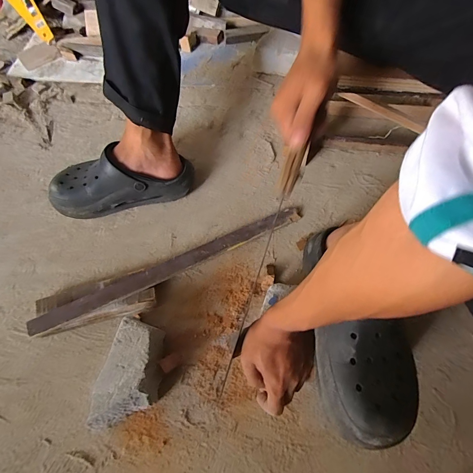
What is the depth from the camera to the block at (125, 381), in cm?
46.0
